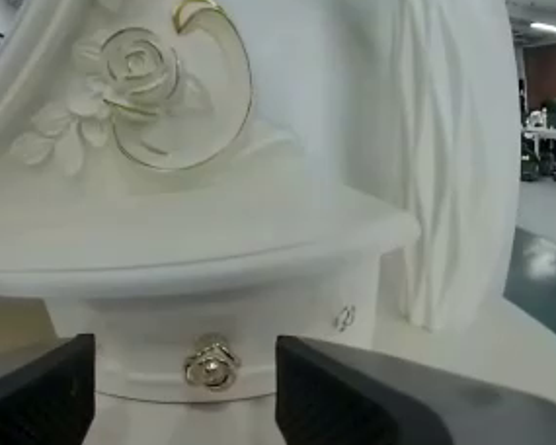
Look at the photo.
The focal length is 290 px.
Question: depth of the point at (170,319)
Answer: ~12.3 cm

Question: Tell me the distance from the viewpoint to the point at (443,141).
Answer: ~14.8 cm

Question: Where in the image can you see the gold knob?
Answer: (209,367)

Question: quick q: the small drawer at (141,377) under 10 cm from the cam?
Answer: No

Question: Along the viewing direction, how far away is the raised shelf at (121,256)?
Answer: ~10.9 cm

